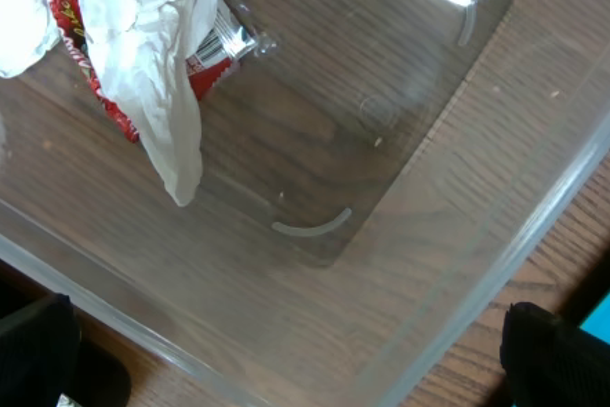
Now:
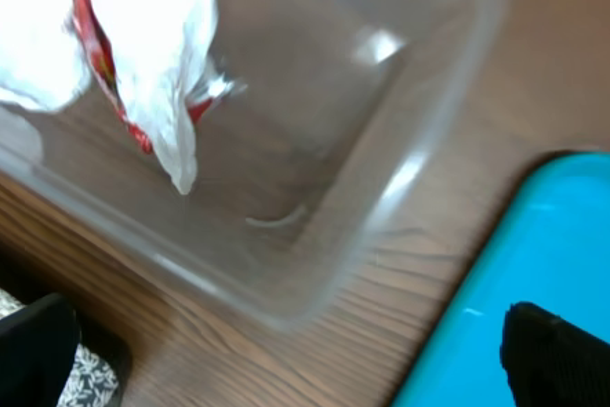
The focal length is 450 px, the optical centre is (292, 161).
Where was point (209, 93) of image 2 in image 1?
[224, 51]
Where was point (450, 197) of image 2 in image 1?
[557, 205]
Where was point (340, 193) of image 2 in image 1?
[401, 194]
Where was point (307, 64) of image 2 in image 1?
[363, 10]
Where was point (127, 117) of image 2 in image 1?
[103, 93]
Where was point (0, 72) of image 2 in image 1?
out of view
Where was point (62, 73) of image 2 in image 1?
[22, 20]
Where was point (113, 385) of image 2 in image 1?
out of view
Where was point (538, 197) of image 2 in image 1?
out of view
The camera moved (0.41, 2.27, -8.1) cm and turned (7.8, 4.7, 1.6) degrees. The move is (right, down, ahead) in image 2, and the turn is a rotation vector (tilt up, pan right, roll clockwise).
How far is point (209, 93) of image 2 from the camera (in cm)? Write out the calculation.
Same point in image 1: (224, 51)
Lens distortion: small
Corrected for the turn = (224, 51) rotated by (-7.8, -4.7, -1.6) degrees = (185, 115)
Parallax in x = 185 − 209 = -24 px
Pixels from centre = 185 − 292 = -107 px
Depth = (focal length × move right − pixels from centre × move ahead) ÷ parallax = (450 × 0.41 − (-107) × (-8.1)) ÷ (-24) = (184.5 − 866.7) ÷ (-24) = -682.2 ÷ (-24) = 28.4 cm
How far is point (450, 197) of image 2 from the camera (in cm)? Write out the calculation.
Same point in image 1: (557, 205)
Lens distortion: small
Corrected for the turn = (557, 205) rotated by (-7.8, -4.7, -1.6) degrees = (516, 258)
Parallax in x = 516 − 450 = 66 px
Pixels from centre = 516 − 292 = 224 px
Depth = (focal length × move right − pixels from centre × move ahead) ÷ parallax = (450 × 0.41 − 224 × (-8.1)) ÷ 66 = (184.5 − (-1814.4)) ÷ 66 = 1998.9 ÷ 66 = 30.3 cm
